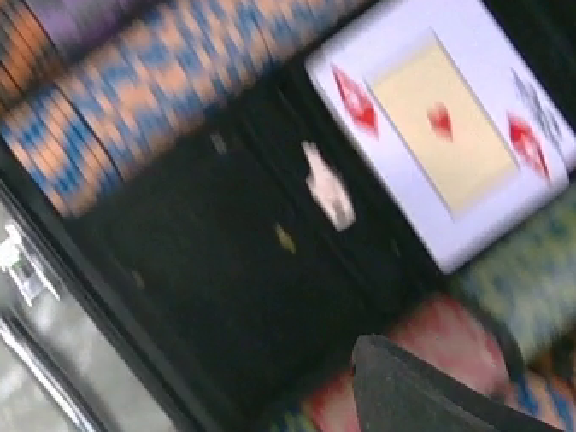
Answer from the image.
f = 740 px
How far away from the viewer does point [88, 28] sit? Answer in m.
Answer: 0.247 meters.
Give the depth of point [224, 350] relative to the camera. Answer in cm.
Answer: 28.7 centimeters.
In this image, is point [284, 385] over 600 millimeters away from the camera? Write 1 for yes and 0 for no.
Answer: 0
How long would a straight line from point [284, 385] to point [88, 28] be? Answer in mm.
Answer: 152 millimeters.
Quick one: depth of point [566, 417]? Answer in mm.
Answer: 280 millimeters.
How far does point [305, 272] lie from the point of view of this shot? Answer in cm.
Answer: 29.7 centimeters.
